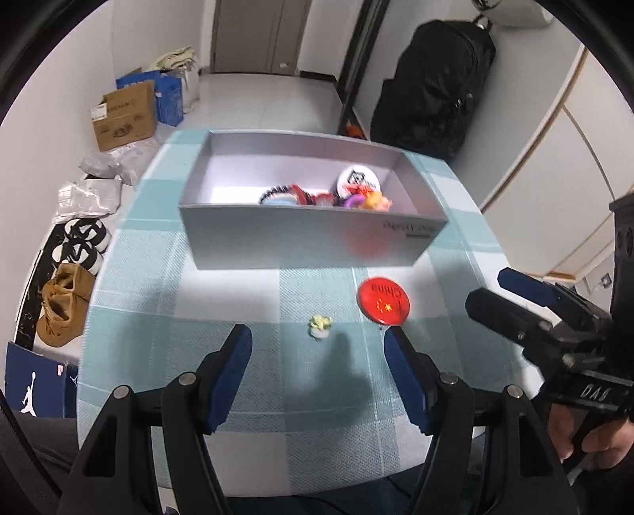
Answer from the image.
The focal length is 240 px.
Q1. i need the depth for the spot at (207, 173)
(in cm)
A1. 17.4

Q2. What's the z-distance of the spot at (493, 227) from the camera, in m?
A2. 0.490

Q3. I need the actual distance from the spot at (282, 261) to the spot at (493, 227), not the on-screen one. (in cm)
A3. 57.6

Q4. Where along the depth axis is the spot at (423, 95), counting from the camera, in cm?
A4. 36.9

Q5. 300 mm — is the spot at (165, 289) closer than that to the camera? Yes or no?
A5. yes

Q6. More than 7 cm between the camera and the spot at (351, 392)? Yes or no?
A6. yes

